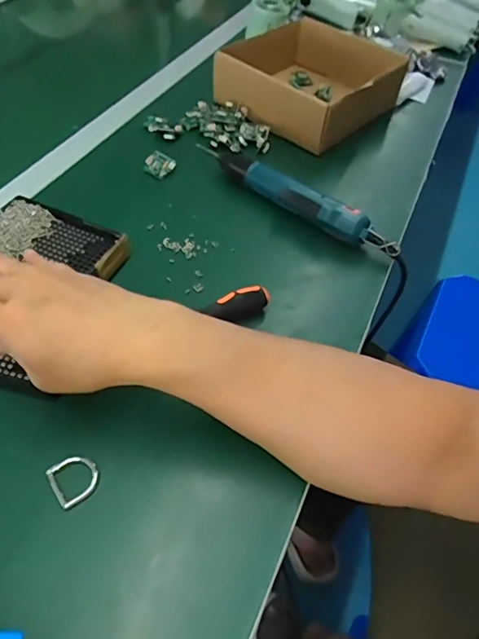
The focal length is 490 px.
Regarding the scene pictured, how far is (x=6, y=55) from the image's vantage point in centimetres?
118.3

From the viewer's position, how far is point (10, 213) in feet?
1.63

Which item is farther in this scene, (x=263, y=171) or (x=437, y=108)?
(x=437, y=108)

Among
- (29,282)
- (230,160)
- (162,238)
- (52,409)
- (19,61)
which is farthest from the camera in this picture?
(19,61)

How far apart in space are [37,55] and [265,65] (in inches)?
29.58

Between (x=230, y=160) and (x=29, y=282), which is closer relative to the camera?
(x=29, y=282)

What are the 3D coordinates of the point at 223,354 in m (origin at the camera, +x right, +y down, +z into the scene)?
(-0.010, 0.023, 0.317)

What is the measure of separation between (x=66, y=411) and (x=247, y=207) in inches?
11.89

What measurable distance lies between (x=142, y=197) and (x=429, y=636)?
1.742ft

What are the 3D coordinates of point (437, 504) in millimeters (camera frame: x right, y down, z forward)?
(137, 128, 336)

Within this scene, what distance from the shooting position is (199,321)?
320 millimetres

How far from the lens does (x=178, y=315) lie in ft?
1.05

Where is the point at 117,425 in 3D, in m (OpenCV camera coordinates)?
(-0.095, 0.083, 0.377)

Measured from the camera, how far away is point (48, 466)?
359 mm

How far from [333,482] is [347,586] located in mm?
755

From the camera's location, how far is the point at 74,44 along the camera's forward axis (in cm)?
132.4

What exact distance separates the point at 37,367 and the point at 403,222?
43.4 cm

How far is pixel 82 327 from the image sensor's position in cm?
31.6

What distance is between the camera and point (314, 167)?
0.65m

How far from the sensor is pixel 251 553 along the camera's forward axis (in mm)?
317

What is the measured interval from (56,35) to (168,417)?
125.1cm

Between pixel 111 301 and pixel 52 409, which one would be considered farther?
pixel 52 409

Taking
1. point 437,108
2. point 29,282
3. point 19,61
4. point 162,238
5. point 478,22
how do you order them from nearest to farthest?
point 29,282 → point 162,238 → point 437,108 → point 478,22 → point 19,61
